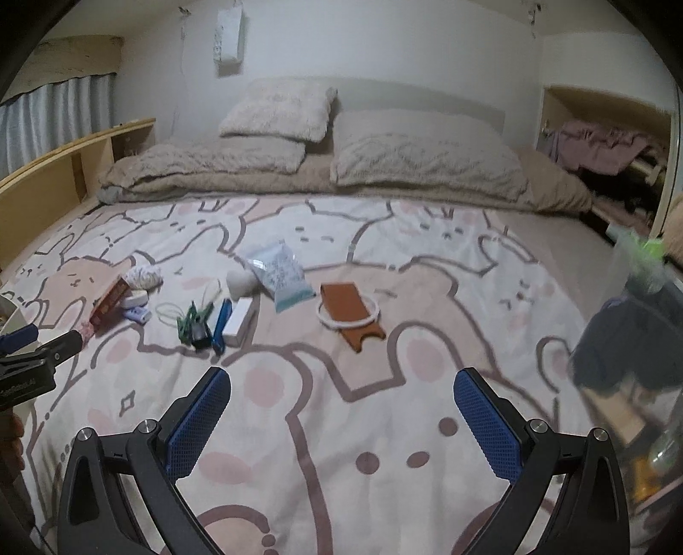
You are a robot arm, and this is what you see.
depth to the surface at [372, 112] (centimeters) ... 80.9
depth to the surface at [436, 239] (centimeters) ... 50.6
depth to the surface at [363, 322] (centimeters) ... 31.1
